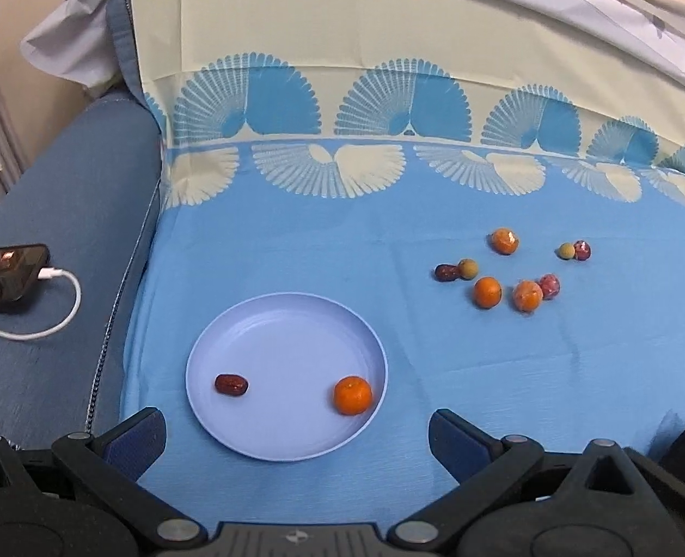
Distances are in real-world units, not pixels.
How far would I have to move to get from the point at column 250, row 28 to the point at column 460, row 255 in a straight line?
0.515 m.
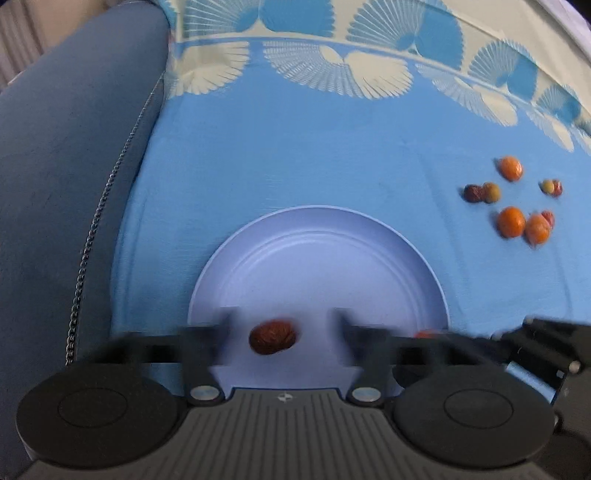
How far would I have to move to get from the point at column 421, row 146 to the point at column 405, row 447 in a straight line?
0.367 m.
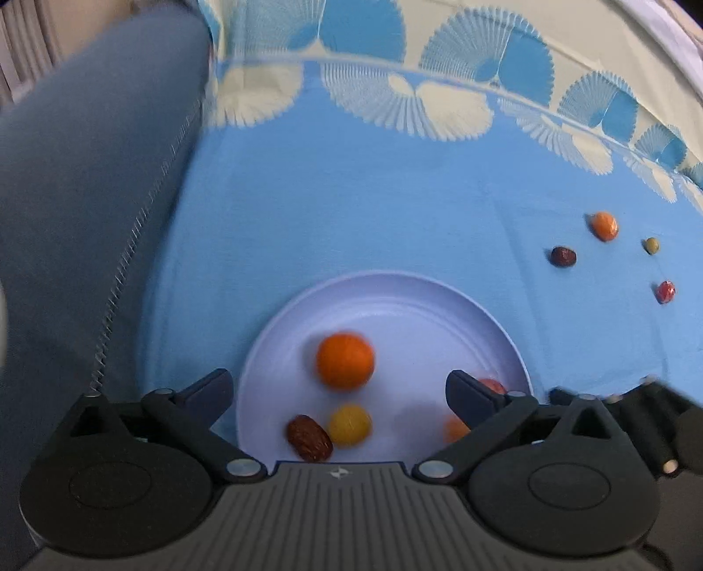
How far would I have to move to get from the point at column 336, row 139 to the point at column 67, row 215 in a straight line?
0.305 m.
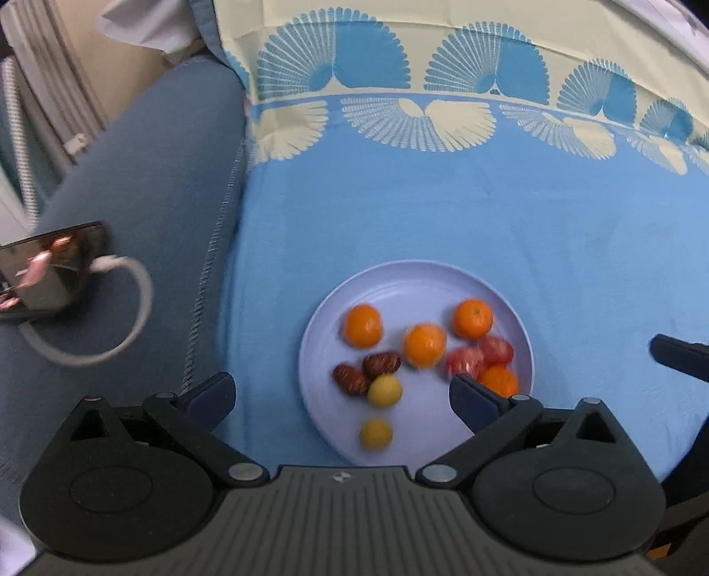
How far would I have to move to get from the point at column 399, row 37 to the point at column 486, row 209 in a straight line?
0.345 m.
